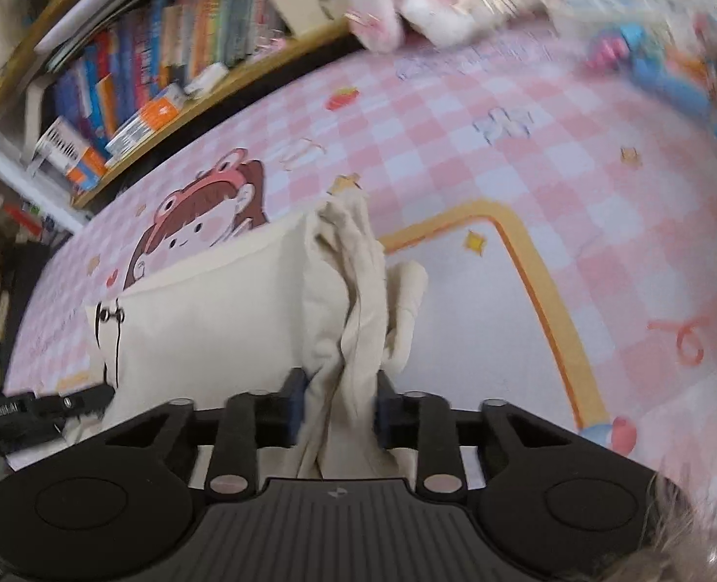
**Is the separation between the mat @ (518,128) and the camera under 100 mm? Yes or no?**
no

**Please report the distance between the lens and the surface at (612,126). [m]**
0.185 m

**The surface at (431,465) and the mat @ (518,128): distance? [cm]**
23.2 cm

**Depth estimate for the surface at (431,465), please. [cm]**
6.3 cm

